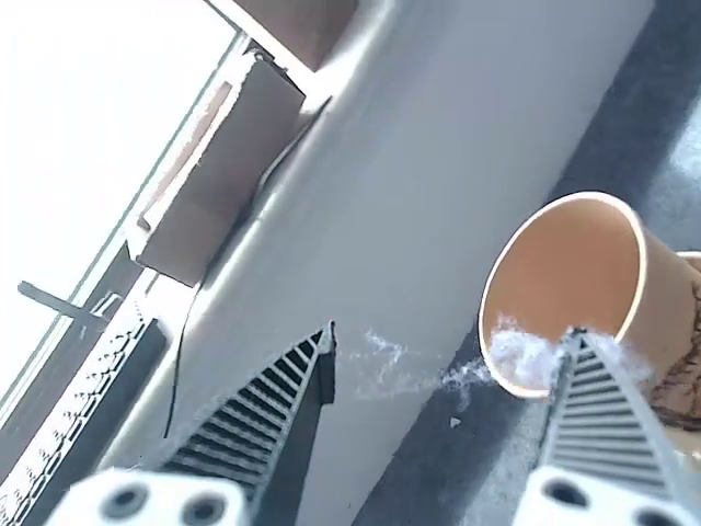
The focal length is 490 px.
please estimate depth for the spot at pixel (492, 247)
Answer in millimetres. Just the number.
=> 520
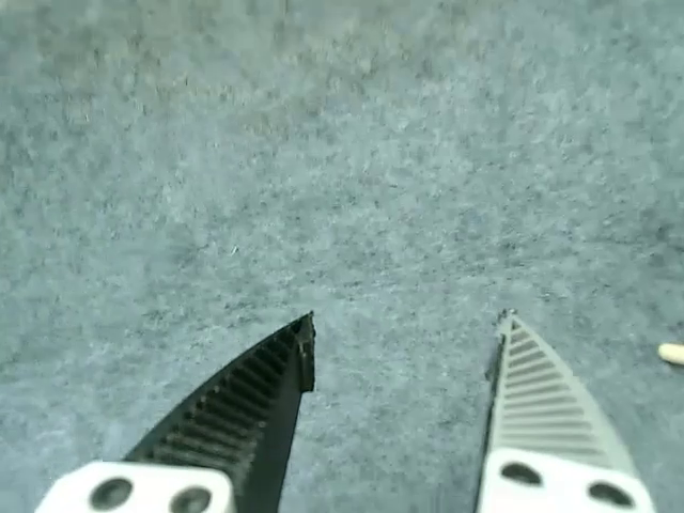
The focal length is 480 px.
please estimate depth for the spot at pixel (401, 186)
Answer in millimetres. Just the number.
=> 162
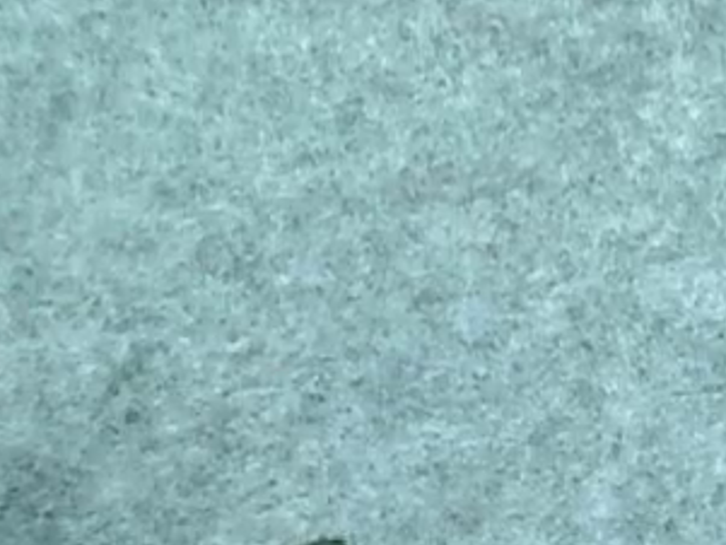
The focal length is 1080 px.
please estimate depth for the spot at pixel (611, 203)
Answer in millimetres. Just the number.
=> 201
